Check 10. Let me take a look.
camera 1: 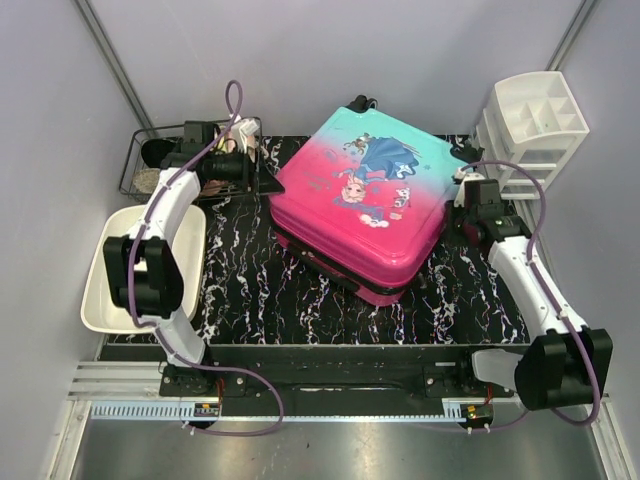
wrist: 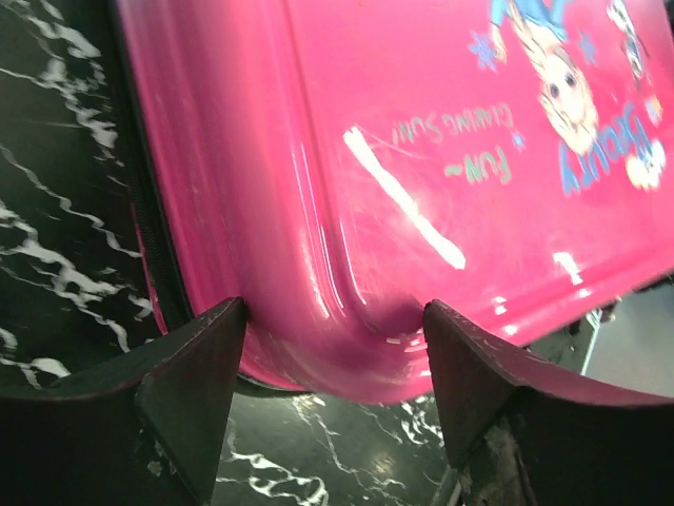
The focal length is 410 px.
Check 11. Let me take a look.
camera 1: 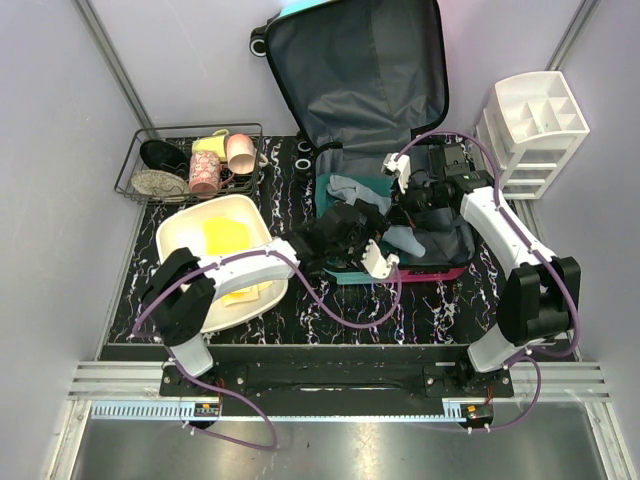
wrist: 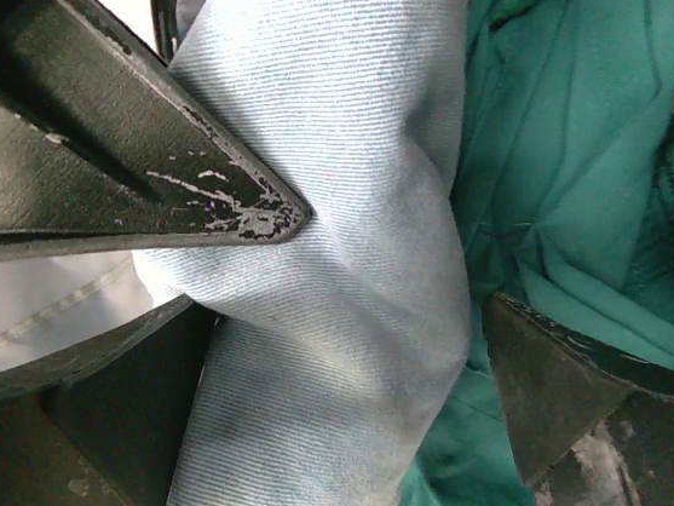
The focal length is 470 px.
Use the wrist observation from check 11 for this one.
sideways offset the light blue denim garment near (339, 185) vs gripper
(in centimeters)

0.1 centimetres left

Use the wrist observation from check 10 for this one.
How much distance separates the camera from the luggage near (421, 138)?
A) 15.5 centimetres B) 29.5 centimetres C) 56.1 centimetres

A

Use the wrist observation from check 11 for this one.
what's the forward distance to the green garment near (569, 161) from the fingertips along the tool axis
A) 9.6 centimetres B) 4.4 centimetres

B

